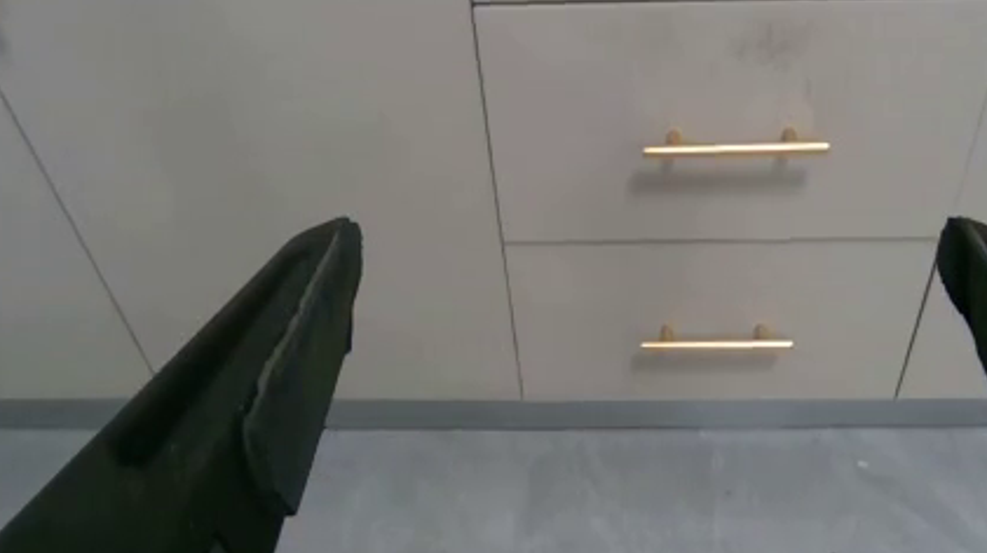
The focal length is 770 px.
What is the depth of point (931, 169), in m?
0.68
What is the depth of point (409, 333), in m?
0.83
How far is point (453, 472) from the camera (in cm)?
85.5
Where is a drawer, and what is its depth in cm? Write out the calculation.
Pixel: (854, 71)
Edges: (490, 124), (977, 115)
Size in the image = sqrt((977 - 490)**2 + (124 - 115)**2) = 487 px
Real size ~ 41.6 cm
Distance = focal length * real size / size in the image = 770 * 41.6 / 487 = 65.8 cm
